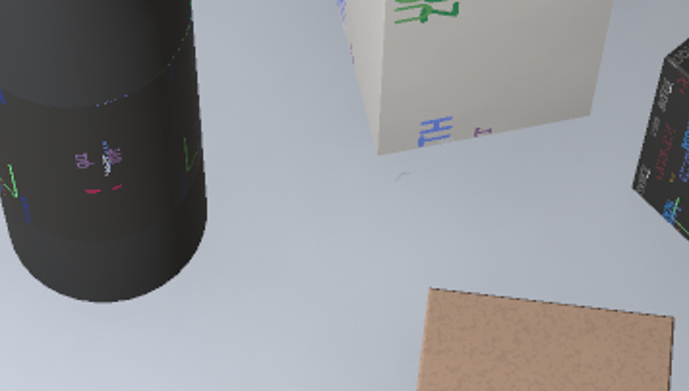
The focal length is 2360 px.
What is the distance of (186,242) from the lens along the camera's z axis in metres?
0.70

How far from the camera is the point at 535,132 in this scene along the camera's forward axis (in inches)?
28.80

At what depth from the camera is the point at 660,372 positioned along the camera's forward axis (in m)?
0.67

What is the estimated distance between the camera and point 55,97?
597 mm

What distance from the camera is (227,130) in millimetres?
730

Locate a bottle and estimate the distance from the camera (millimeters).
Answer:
(74, 6), 570 millimeters

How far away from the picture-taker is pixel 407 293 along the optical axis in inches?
27.76

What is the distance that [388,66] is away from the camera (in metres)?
0.68
